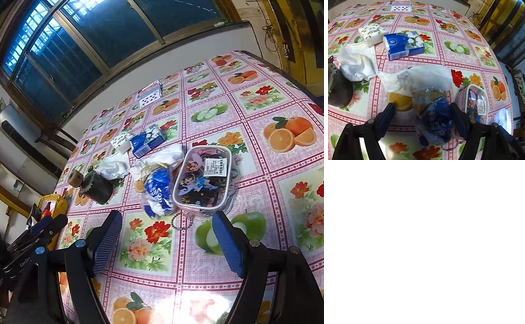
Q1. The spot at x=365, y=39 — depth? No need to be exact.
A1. 0.12 m

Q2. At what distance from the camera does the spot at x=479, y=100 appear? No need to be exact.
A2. 0.13 m

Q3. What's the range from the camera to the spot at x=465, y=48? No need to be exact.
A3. 0.23 m

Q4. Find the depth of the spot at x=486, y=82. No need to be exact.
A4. 0.19 m

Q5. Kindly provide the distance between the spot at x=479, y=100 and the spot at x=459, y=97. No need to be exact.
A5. 0.04 m

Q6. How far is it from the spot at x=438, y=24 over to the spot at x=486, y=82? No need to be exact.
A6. 0.25 m

